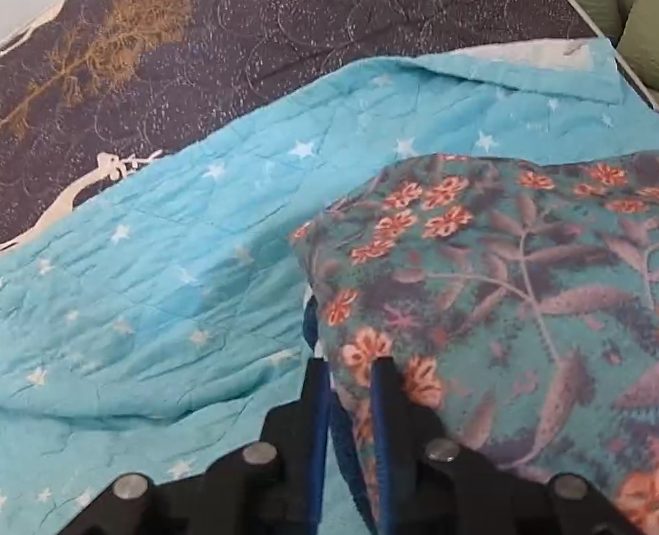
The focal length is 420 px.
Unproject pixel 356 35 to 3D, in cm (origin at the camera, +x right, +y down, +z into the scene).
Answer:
(3.4, -31.7, 51.0)

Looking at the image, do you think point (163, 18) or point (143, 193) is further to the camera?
point (163, 18)

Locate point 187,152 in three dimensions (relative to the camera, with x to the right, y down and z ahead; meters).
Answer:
(-0.161, -0.129, 0.441)

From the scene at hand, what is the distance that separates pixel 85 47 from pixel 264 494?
2.460 ft

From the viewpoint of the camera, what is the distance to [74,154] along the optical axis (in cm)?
49.6

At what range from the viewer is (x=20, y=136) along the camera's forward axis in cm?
52.6

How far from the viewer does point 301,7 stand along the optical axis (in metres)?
0.53

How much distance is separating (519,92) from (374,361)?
0.48 metres

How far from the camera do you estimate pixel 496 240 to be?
4.63 inches

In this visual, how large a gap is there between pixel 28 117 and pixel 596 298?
0.77 metres

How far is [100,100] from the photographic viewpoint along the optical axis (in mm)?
521

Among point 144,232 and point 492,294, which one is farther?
point 144,232

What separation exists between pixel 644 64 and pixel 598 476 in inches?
32.75

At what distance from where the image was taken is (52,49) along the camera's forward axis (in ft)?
1.83

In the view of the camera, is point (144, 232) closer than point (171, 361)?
No

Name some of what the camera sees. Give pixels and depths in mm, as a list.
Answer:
- dark deer-print cover (245, 9): 534 mm
- turquoise star quilt (109, 315): 375 mm
- floral cloth (639, 329): 78 mm

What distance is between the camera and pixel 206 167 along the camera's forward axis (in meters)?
0.43

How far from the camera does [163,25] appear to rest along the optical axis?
54.2 centimetres
